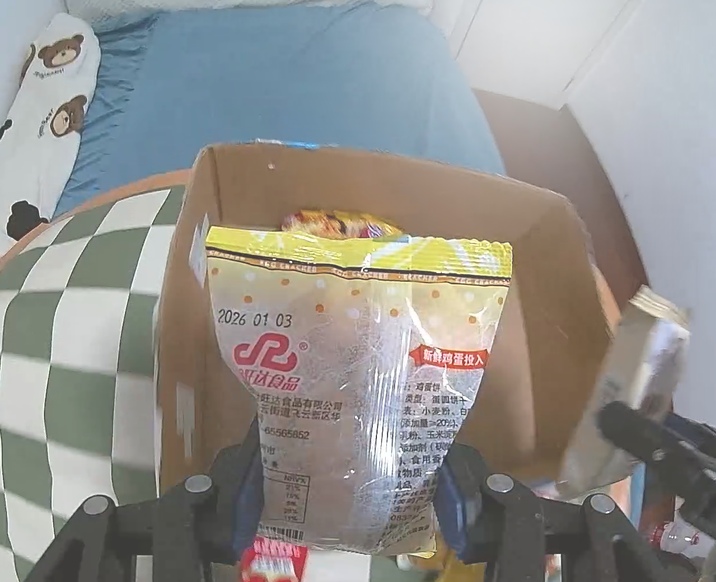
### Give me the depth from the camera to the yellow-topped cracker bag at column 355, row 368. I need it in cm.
8.3 centimetres.

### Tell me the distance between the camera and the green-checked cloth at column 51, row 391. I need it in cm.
22.4 centimetres.

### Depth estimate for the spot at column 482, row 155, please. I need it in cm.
78.9 centimetres.

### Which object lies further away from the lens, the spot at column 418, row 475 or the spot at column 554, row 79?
The spot at column 554, row 79.

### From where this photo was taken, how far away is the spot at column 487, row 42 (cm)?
139.9 centimetres.

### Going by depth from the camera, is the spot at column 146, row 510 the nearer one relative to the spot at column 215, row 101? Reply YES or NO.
YES.

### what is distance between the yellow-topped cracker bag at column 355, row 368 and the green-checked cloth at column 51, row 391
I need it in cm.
31.8 centimetres.

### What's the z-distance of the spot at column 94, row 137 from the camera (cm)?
70.3 centimetres.

